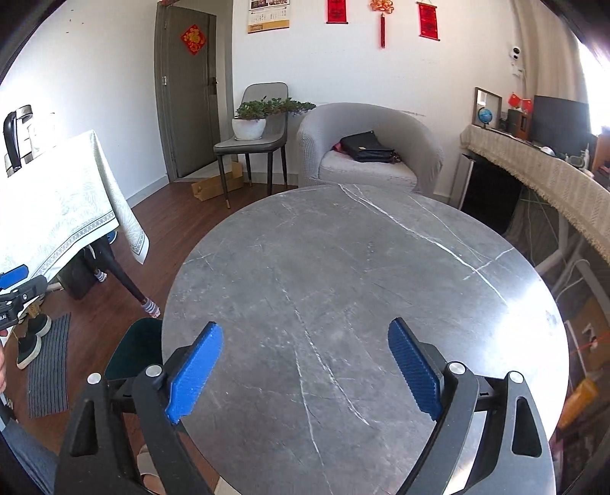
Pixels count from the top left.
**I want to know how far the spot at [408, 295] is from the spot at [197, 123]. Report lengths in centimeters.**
Straight line: 274.0cm.

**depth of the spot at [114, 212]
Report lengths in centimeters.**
Somewhere near 48.0cm.

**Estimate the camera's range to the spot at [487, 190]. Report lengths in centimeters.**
113.2cm from the camera.

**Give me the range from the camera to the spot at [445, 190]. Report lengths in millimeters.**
The camera is 1493mm from the spot at [445, 190].

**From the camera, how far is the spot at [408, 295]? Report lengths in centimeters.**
The depth is 20.5cm.

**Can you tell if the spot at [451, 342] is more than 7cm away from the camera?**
Yes.

